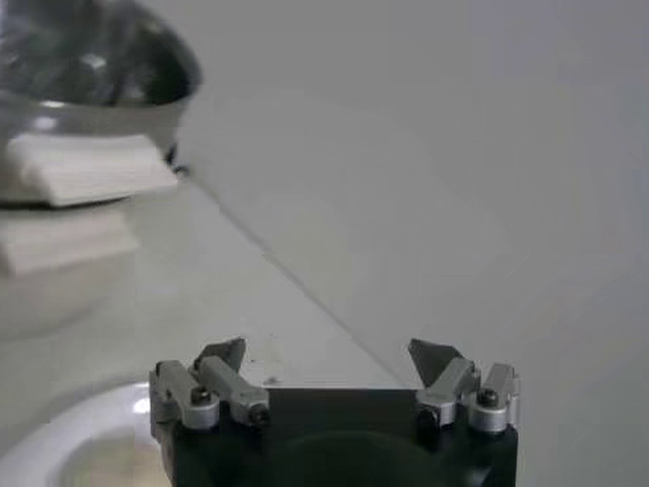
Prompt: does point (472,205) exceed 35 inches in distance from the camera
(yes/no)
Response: No

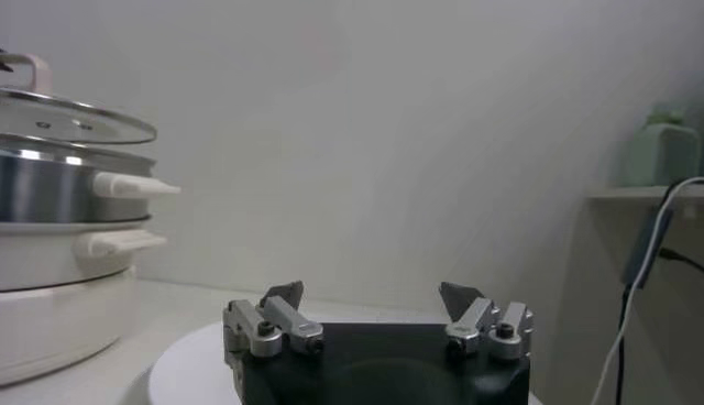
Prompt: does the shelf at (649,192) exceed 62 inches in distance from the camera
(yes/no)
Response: No

